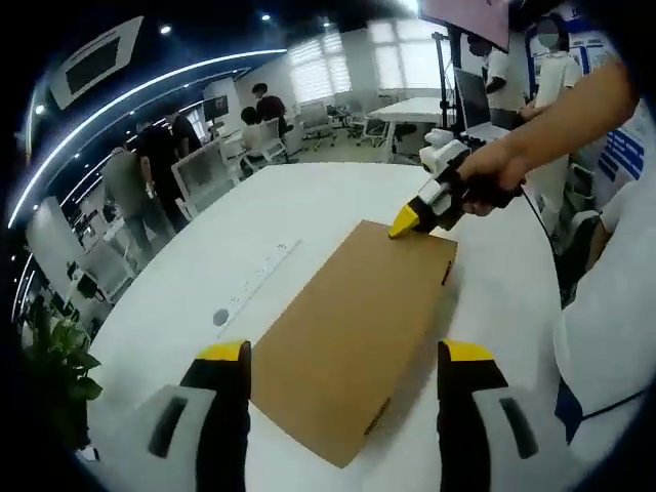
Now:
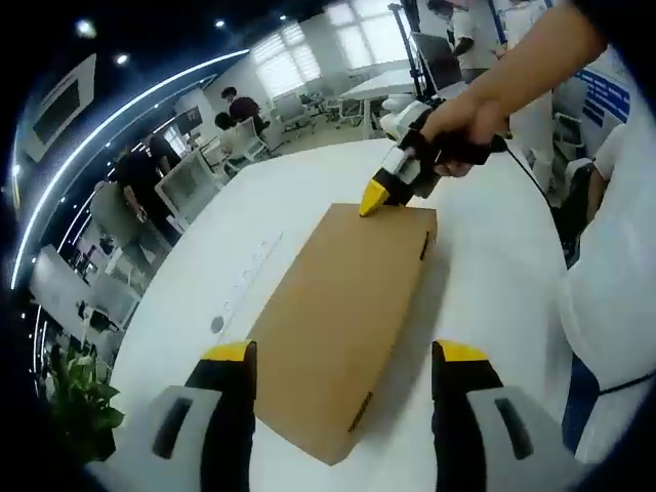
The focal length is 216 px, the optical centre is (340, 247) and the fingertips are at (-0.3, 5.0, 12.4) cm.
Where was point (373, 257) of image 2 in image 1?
[401, 276]
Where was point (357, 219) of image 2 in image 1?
[385, 240]
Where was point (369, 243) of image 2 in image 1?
[394, 264]
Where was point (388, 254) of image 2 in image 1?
[415, 276]
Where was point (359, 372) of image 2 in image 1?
[375, 381]
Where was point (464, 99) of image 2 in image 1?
[499, 146]
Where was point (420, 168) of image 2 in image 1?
[451, 203]
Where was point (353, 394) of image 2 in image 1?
[370, 400]
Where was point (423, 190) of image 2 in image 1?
[447, 222]
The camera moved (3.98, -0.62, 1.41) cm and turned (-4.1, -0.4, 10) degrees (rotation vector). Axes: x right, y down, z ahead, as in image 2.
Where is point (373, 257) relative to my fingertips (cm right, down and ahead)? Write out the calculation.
Match in image 1: (401, 276)
Lens distortion: small
With the camera's turn undone = (401, 276) rotated by (4.1, 0.4, -10) degrees = (405, 249)
Disparity in x = 405 − 373 = 32 px
Pixels from centre = 405 − 340 = 65 px
Depth = (focal length × move right − pixels from centre × move ahead) ÷ disparity = (216 × 3.98 − 65 × 1.41) ÷ 32 = (859.68 − 91.65) ÷ 32 = 768.03 ÷ 32 = 24.0 cm
Right of the camera = (x − centre x) × depth ÷ focal length = (373 − 340) × 24.0 ÷ 216 = 3.7 cm
Down from the camera = (y − centre y) × depth ÷ focal length = (257 − 247) × 24.0 ÷ 216 = 1.1 cm
From the fingertips = (right, down, depth) − fingertips = (3.7, 1.1, 24.0) − (-0.3, 5.0, 12.4) = (4.0, -3.9, 11.6) cm
Between the fingers? no
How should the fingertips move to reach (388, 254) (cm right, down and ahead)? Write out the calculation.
Match in image 1: (415, 276)
Lens distortion: too large to triangulate
Estimated depth ≈ 22.7 cm
Right of the camera ≈ 5.2 cm
Down from the camera ≈ 0.7 cm
From the fingertips = (right, down, depth) − fingertips = (5.2, 0.7, 22.7) − (-0.3, 5.0, 12.4) = (5.5, -4.3, 10.3) cm
Between the fingers? no
